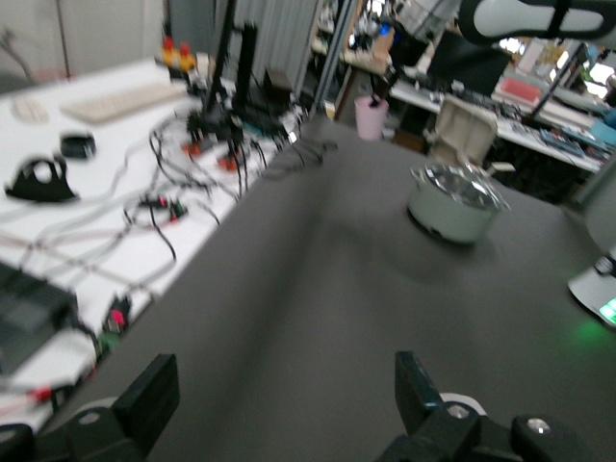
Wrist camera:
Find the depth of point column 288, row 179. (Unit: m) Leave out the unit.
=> 1.094
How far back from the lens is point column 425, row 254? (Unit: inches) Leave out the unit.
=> 38.9
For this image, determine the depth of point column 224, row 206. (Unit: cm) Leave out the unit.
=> 90.5
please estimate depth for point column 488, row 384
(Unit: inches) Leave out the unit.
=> 27.4
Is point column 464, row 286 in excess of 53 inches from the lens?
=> no
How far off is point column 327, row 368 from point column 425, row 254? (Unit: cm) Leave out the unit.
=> 48.7
